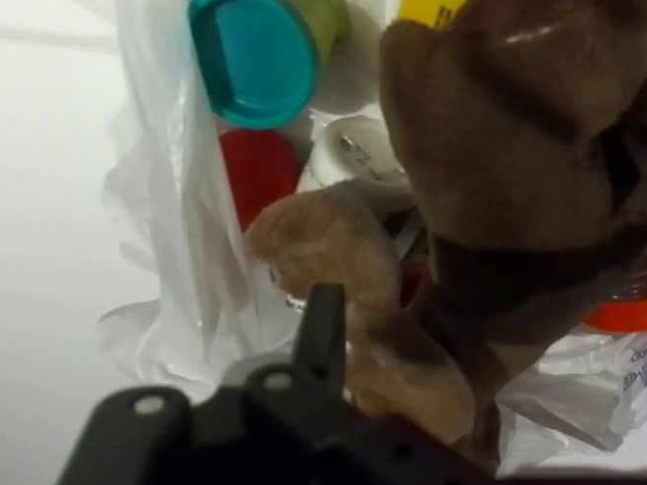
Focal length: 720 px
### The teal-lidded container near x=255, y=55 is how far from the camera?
25.4 cm

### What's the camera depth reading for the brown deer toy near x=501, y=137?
15.5 cm

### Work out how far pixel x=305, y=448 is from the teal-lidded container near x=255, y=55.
18.2 cm

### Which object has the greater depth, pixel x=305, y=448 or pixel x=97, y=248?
Pixel x=97, y=248

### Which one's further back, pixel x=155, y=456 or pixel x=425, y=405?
Pixel x=425, y=405

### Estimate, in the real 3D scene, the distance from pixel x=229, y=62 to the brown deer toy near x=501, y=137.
13.4 cm

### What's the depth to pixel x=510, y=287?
17.5 cm

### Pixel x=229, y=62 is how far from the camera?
26.0 cm

